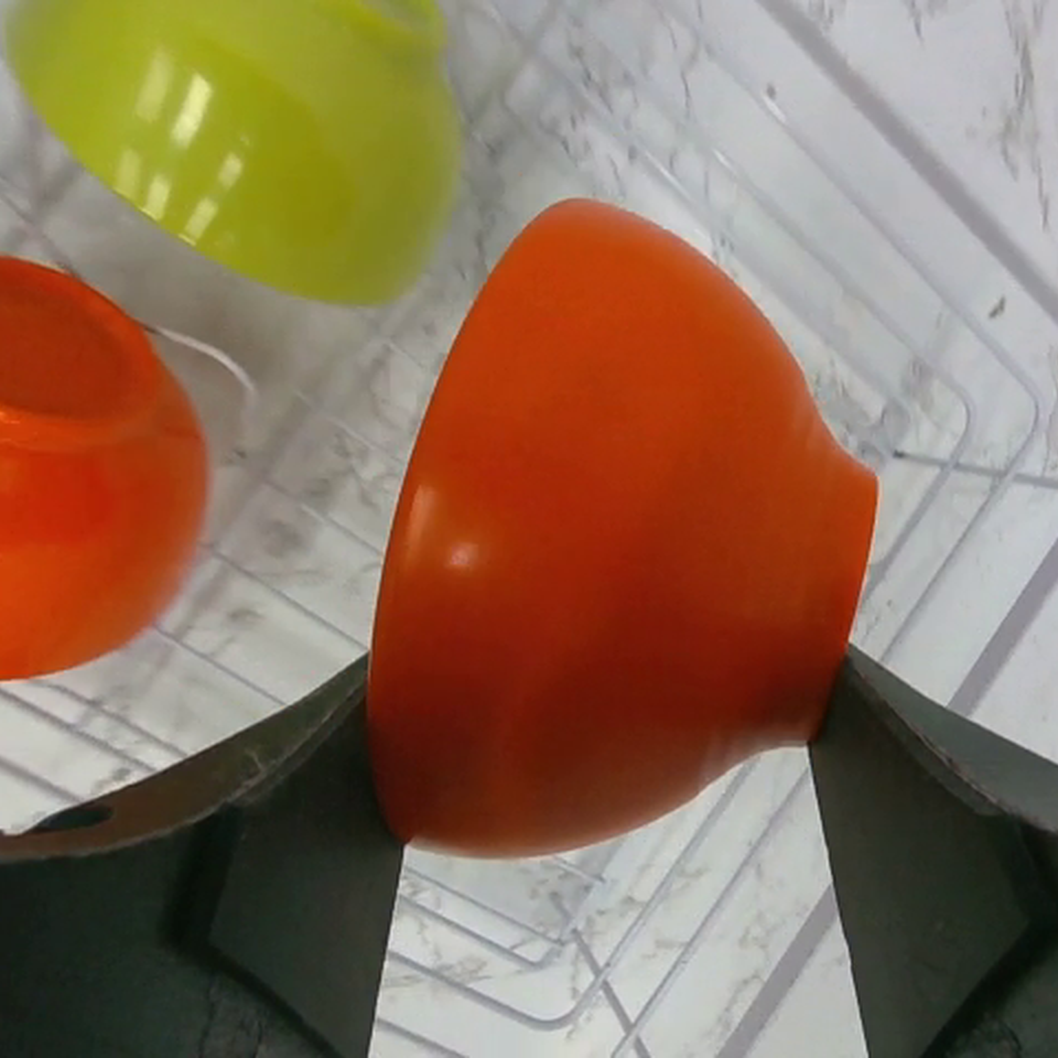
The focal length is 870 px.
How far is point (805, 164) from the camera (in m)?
0.35
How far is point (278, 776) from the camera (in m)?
0.09
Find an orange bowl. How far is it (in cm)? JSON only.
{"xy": [62, 435], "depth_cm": 18.6}
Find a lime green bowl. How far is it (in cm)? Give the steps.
Location: (287, 133)
Opposite edges: (71, 152), (459, 152)
Size in pixels = 459 - 71 = 388 px
True size ≈ 8.8 cm
Distance from the camera = focal length × true size / size in pixels = 870 × 8.8 / 388 = 19.7 cm
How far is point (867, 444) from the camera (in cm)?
37.7
